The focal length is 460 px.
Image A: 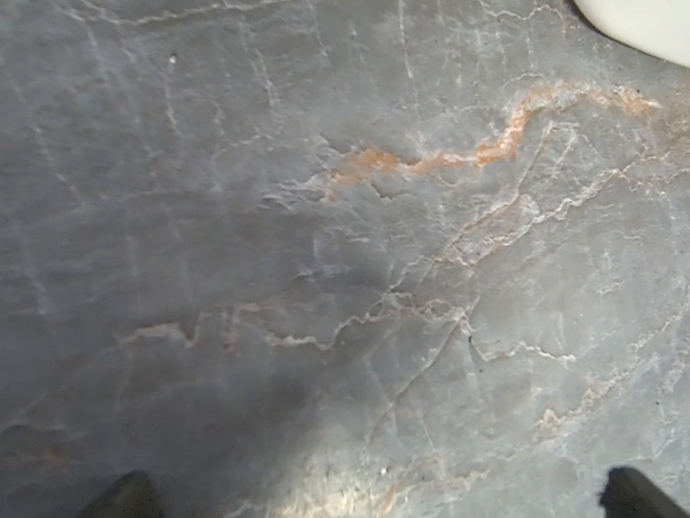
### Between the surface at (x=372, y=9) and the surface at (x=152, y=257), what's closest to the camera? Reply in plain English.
Between the surface at (x=372, y=9) and the surface at (x=152, y=257), the one more in the foreground is the surface at (x=152, y=257).

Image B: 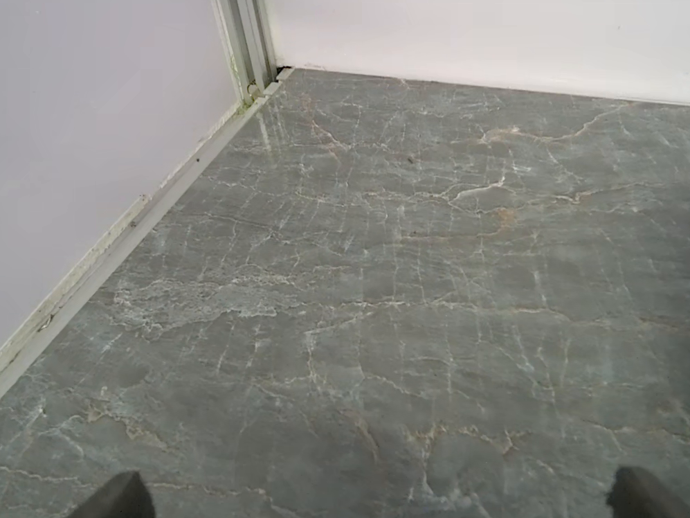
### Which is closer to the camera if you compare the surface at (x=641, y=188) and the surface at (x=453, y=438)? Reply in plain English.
Of the two, the surface at (x=641, y=188) and the surface at (x=453, y=438), the one nearest the camera is the surface at (x=453, y=438).

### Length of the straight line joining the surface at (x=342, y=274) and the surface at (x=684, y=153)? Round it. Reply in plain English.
The estimated distance from the surface at (x=684, y=153) to the surface at (x=342, y=274) is 25 cm.

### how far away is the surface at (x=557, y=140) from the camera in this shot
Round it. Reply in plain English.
The camera is separated from the surface at (x=557, y=140) by 33 cm.

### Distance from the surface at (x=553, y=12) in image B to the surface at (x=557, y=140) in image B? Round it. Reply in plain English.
In the real scene, the surface at (x=557, y=140) in image B and the surface at (x=553, y=12) in image B are separated by 12 cm, point to point.

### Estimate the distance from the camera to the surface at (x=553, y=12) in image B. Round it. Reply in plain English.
Along the camera's viewing axis, the surface at (x=553, y=12) in image B is 37 cm out.

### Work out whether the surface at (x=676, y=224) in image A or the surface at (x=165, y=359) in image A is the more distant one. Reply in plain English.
Between the surface at (x=676, y=224) in image A and the surface at (x=165, y=359) in image A, the object deeper in the scene is the surface at (x=676, y=224) in image A.

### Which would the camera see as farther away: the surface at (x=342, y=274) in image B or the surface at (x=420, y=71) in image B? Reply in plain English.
Comparing how far the surface at (x=342, y=274) in image B and the surface at (x=420, y=71) in image B are from the camera, the farther is the surface at (x=420, y=71) in image B.

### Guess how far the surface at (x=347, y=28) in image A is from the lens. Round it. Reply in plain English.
The surface at (x=347, y=28) in image A is at a depth of 13 cm.

